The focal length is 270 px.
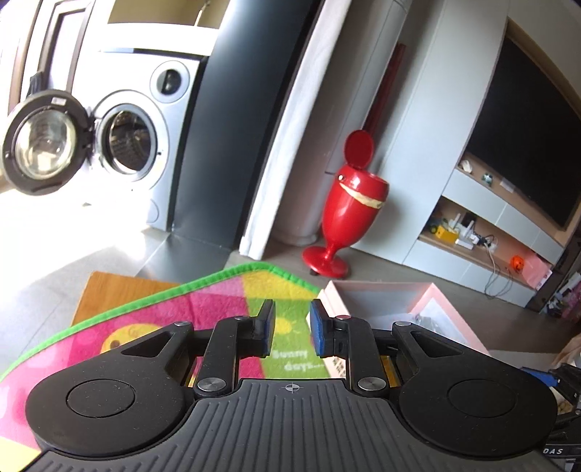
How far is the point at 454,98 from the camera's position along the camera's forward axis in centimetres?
122.0

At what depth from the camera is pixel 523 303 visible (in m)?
1.923

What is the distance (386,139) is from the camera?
146.1 cm

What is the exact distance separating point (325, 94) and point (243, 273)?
41.81 inches

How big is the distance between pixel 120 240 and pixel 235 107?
2.547 feet

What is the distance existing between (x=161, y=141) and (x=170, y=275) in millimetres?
566

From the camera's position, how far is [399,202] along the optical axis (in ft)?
5.138

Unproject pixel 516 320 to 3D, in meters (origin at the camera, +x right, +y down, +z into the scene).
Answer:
(1.994, 0.721, 1.735)

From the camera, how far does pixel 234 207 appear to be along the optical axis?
3.806ft

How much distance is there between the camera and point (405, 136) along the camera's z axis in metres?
1.381

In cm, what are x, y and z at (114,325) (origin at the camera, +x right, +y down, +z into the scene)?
(-17.5, 8.5, 21.6)

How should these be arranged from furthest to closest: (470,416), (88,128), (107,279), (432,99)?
(432,99) → (88,128) → (107,279) → (470,416)

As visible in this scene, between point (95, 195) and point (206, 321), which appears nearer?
point (206, 321)

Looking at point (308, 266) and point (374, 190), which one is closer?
point (374, 190)

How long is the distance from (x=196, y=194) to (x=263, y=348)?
1139 millimetres

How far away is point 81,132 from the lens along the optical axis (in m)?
0.911

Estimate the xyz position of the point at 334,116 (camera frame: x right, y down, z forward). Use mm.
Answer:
(197, -573, 1176)

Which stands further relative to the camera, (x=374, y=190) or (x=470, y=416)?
(x=374, y=190)

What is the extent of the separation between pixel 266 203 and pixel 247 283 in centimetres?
82.8

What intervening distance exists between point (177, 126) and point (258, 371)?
103.3cm

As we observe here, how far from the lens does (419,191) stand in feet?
4.976

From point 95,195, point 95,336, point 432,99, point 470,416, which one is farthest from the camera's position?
point 432,99

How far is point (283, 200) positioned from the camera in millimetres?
1374
